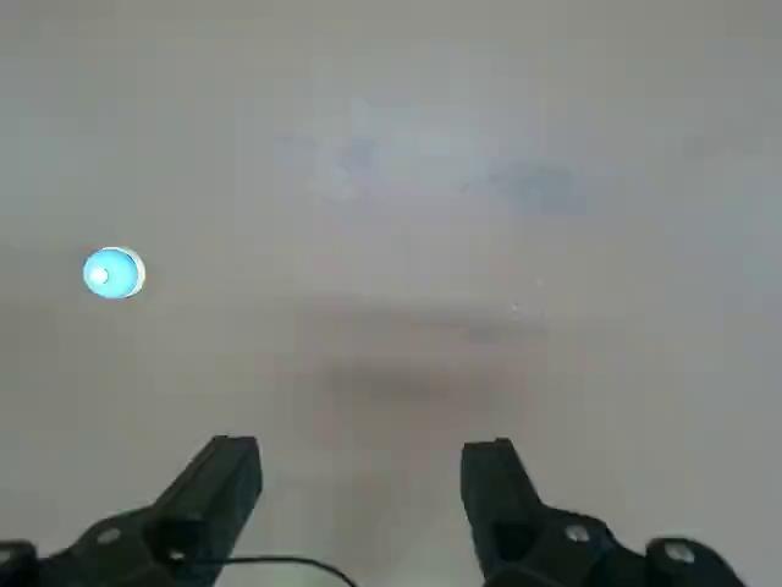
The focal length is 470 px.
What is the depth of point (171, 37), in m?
0.54
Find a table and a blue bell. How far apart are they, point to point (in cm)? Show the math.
Table: pixel (489, 182), depth ~ 55.9 cm
Blue bell: pixel (113, 274), depth ~ 55.1 cm
Offset in the image plane ~ 45.6 cm
Depth offset = 55.9 - 55.1 = 0.8 cm
Total distance = sqrt(offset in the image plane**2 + depth offset**2) = sqrt(45.6**2 + 0.8**2) = 45.6 cm
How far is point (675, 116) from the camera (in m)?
0.54
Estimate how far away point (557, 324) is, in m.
0.59
